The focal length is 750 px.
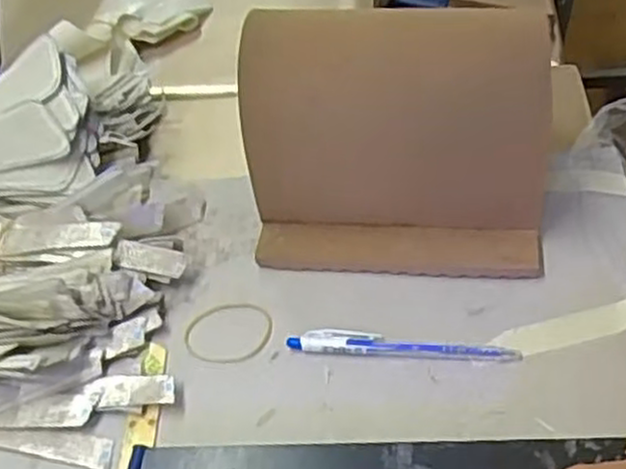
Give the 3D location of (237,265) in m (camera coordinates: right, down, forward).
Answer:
(-0.049, 0.020, 0.509)

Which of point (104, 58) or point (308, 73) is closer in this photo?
point (308, 73)

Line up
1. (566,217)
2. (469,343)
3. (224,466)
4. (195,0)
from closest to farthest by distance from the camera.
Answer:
1. (224,466)
2. (469,343)
3. (566,217)
4. (195,0)

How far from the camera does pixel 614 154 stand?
1.674 ft

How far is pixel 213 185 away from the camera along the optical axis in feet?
1.817

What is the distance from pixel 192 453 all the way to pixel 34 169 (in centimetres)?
23.9

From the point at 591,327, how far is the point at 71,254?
322mm

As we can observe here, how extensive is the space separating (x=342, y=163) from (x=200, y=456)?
194 millimetres

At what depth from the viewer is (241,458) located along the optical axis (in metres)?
0.399

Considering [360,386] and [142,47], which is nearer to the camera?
[360,386]

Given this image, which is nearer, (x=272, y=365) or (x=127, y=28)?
(x=272, y=365)

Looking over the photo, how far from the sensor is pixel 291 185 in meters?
0.492

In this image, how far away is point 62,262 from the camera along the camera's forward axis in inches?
19.17

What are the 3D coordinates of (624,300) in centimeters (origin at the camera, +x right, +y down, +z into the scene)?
(19.1, 4.1, 43.9)

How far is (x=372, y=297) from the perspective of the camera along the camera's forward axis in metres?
0.475

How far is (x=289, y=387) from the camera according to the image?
443 millimetres

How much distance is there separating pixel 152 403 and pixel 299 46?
0.223m

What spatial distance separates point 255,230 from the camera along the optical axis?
0.526 m

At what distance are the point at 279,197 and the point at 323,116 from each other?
6.6 centimetres

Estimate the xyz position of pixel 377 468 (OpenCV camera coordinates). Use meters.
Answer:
(0.033, 0.119, 0.381)

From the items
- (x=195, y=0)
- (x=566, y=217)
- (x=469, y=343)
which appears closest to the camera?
(x=469, y=343)

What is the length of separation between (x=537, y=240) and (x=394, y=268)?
9.4 cm

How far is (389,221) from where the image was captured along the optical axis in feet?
1.617
